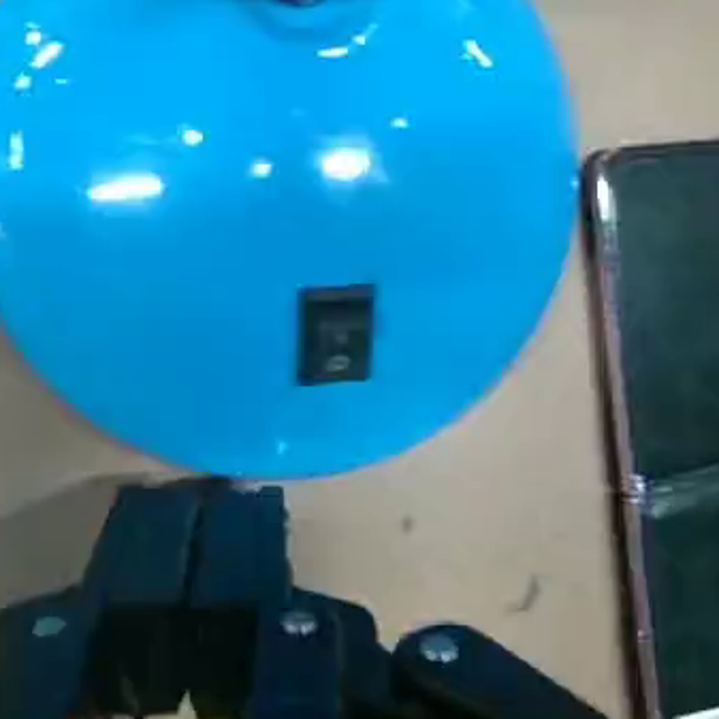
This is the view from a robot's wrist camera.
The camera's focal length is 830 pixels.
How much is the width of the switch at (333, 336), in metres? around 0.014 metres
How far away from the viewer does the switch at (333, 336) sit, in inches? around 6.2 inches
